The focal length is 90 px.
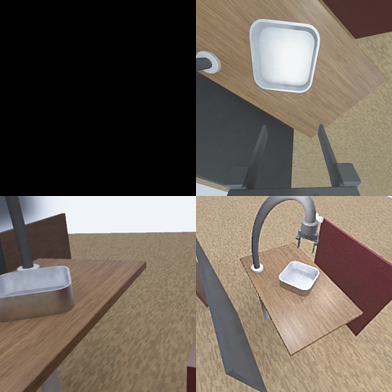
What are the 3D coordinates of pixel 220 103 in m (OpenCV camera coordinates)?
(-0.496, 0.042, 0.617)

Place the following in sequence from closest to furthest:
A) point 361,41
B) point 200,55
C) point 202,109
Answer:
point 200,55 < point 202,109 < point 361,41

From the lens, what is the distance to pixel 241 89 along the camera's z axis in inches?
18.07

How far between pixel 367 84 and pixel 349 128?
1350mm

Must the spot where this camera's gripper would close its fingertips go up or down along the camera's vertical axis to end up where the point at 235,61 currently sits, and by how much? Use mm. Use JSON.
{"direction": "up", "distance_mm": 207}

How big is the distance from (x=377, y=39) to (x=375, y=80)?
0.88 meters

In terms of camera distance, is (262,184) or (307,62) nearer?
(307,62)

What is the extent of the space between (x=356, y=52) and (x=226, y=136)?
2.470 feet

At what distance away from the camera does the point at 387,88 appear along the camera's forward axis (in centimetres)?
116.8

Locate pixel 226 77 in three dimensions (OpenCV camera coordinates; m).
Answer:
(-0.319, -0.099, 0.432)

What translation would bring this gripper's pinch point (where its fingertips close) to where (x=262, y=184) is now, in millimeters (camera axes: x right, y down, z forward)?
(-157, 384, 315)

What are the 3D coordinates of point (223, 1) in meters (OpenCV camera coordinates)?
(-0.241, -0.330, 0.310)

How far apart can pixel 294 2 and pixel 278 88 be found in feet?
0.98

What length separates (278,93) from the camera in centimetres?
46.2

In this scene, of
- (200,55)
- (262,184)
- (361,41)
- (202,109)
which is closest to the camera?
(200,55)

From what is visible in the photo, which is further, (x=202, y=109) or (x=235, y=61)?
(x=202, y=109)

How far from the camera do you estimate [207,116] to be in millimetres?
512

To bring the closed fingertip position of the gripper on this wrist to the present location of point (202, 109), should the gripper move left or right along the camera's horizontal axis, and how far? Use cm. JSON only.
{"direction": "left", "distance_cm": 52.7}

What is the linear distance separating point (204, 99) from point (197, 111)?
97mm

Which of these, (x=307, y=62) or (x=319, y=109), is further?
(x=319, y=109)

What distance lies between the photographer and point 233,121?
1.910 ft

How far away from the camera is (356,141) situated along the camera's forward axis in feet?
5.38

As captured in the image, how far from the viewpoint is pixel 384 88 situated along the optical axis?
1170 mm

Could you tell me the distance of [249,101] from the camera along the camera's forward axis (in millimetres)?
490

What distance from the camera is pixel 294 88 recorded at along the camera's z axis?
400 mm

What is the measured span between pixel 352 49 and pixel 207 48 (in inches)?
23.58

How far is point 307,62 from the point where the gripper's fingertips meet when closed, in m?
0.33
